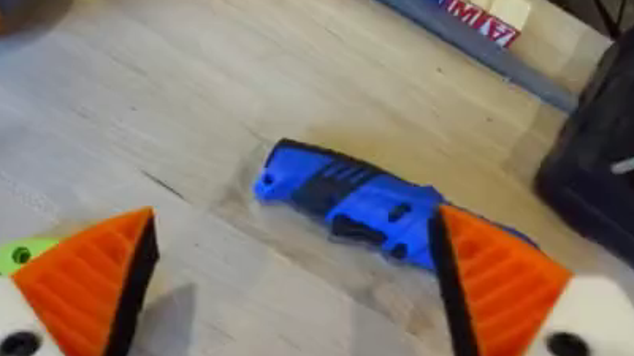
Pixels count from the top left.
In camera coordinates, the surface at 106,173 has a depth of 36.3 centimeters.
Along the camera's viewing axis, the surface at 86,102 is 37.6 centimeters out.
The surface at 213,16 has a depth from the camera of 42.2 centimeters.
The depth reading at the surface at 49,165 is 35.6 centimeters.
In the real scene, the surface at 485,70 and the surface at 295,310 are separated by 24.6 centimeters, point to point.
